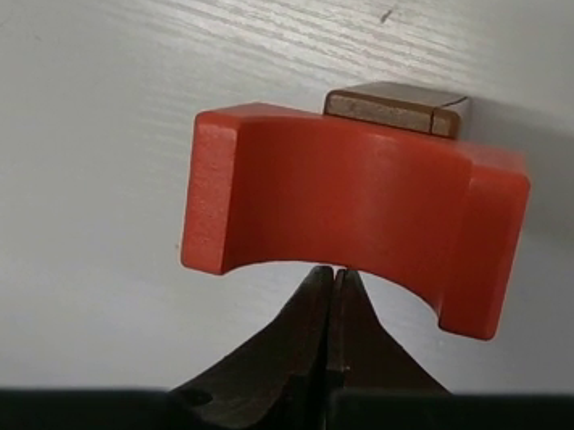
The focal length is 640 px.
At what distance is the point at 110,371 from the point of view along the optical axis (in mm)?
244

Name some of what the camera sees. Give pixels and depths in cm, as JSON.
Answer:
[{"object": "red block", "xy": [345, 198], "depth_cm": 11.9}]

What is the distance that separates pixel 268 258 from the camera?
0.124m

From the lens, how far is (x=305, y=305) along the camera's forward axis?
116 millimetres

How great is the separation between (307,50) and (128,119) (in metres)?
0.067

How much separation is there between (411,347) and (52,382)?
0.141m

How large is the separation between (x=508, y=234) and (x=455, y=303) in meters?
0.015

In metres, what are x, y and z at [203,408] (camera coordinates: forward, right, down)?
(0.070, -0.009, 0.021)

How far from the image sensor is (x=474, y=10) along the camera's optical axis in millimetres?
174

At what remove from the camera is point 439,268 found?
111 millimetres

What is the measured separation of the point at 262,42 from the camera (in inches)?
7.74

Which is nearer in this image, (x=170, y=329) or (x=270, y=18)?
(x=270, y=18)

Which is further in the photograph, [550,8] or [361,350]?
[550,8]

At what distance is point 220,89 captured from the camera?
205 millimetres

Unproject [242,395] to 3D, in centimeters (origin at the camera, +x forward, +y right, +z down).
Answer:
(7.7, -0.5, 2.2)

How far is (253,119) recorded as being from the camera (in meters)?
0.114

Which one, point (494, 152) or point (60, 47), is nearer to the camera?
point (494, 152)

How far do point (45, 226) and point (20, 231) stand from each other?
1.2cm
